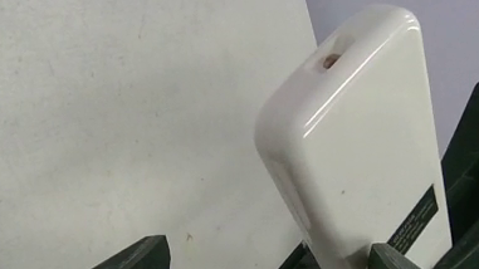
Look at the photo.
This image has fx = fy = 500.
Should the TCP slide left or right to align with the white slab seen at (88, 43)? Left
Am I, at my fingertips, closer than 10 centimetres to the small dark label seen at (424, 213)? Yep
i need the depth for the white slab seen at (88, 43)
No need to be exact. About 38 centimetres
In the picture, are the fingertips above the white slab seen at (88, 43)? Nope
